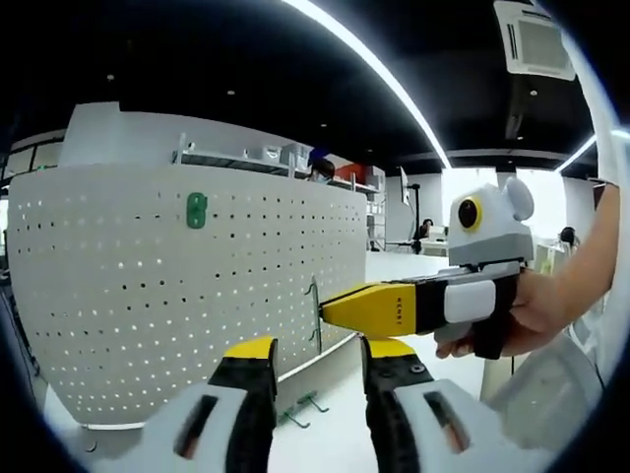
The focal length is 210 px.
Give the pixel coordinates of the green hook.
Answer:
(316, 310)

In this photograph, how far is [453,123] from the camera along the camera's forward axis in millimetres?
2809

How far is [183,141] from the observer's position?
64.71 inches

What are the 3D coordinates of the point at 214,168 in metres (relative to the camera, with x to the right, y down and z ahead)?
(-0.134, -0.094, 0.235)

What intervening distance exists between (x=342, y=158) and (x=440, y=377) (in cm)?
464.3

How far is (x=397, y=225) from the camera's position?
5.11 m

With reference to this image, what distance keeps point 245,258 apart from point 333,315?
0.21 meters

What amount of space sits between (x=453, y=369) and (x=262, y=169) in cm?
286.5

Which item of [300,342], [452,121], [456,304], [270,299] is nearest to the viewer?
[456,304]

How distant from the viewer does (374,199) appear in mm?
4542

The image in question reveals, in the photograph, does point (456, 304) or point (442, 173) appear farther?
point (442, 173)

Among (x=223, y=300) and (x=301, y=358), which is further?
(x=301, y=358)

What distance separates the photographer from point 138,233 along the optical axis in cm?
17.0

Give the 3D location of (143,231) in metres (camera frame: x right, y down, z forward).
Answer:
(-0.198, -0.011, 0.175)

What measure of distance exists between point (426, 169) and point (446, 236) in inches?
96.45

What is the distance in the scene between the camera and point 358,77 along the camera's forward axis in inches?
79.63

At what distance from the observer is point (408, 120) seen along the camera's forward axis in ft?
9.84

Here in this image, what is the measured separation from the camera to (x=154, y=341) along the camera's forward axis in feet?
0.59

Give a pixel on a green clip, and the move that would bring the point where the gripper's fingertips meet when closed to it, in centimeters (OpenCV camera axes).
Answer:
(197,209), offset (-14.5, -8.9, 10.1)
